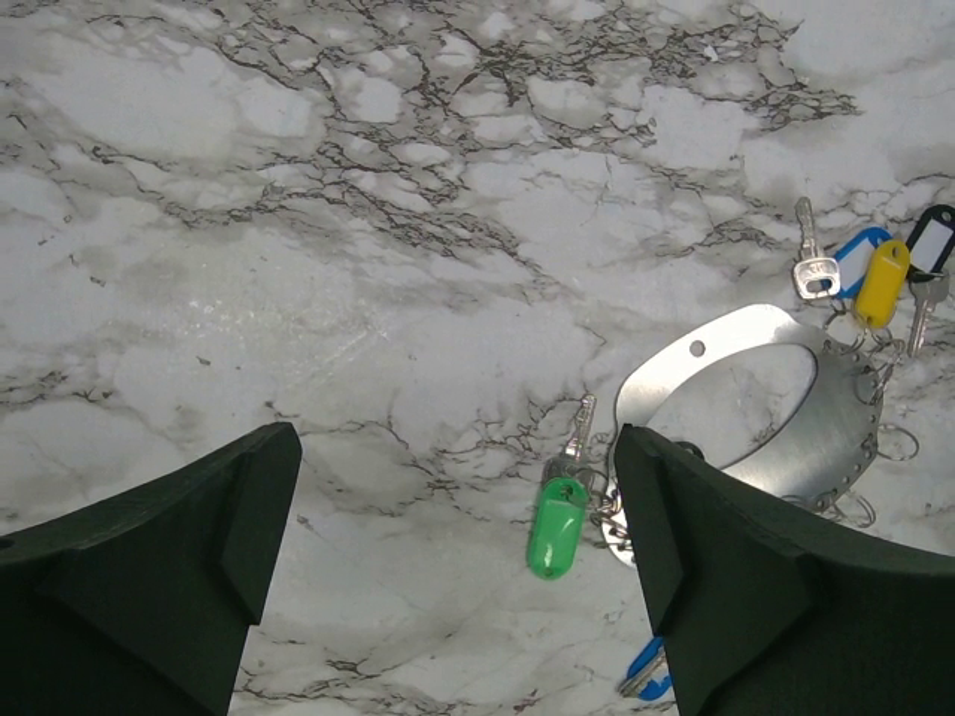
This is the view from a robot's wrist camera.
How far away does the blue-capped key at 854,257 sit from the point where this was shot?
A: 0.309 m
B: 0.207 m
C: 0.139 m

A

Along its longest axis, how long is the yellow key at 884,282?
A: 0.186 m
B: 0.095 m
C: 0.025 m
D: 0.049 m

D

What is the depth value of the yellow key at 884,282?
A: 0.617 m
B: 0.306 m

B

